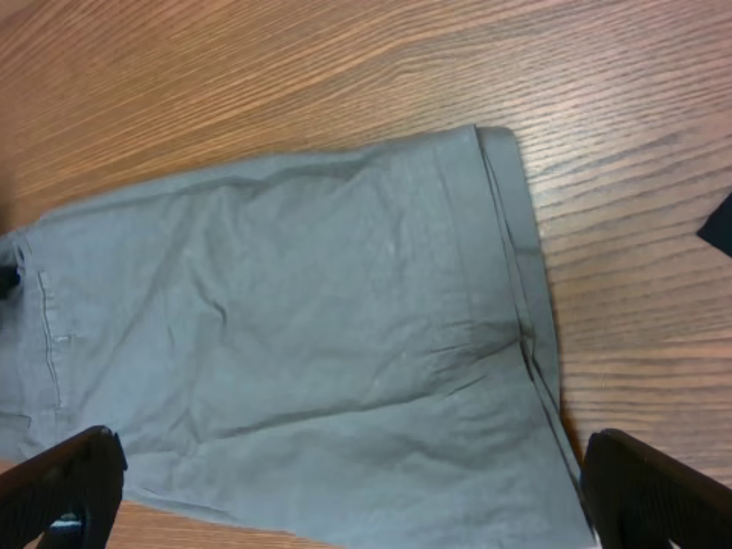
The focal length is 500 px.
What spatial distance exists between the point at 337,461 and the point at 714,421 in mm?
240

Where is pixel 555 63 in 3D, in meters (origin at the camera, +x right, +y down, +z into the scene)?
(0.117, -0.130, 0.306)

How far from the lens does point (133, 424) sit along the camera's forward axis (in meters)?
0.428

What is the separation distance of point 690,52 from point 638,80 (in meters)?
0.028

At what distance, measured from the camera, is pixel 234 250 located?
0.392 metres

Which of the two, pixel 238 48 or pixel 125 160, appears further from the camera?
pixel 125 160

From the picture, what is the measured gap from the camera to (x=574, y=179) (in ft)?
1.013

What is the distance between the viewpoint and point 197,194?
0.399m

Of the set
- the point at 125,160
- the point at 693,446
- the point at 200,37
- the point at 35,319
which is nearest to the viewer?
the point at 693,446

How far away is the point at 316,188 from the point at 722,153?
25.0 cm

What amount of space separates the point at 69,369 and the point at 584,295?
449 mm

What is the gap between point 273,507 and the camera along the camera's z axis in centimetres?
37.8

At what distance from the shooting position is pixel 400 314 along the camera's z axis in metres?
0.350

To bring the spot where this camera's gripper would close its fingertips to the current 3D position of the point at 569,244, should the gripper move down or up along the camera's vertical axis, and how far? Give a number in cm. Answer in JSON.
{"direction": "up", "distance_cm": 5.3}

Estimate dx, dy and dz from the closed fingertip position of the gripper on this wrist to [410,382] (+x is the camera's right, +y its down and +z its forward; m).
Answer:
(0.033, 0.039, 0.245)

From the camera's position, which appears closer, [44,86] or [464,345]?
[464,345]

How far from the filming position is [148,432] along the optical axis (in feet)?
1.373

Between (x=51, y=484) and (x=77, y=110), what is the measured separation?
0.458m

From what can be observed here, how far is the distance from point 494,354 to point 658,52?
0.203 meters

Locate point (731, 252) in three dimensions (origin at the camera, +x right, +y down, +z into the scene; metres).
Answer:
(0.207, -0.013, 0.284)

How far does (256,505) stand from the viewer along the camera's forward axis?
0.384 meters

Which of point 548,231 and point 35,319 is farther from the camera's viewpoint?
point 35,319

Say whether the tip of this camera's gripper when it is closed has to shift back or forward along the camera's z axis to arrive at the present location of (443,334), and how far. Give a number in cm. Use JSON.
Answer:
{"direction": "forward", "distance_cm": 24.1}

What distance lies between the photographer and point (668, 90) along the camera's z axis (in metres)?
0.288

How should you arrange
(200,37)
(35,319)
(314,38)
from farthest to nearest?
1. (35,319)
2. (200,37)
3. (314,38)

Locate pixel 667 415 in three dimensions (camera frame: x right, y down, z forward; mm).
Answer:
(184, 86, 305)

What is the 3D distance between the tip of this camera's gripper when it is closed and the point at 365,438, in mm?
269
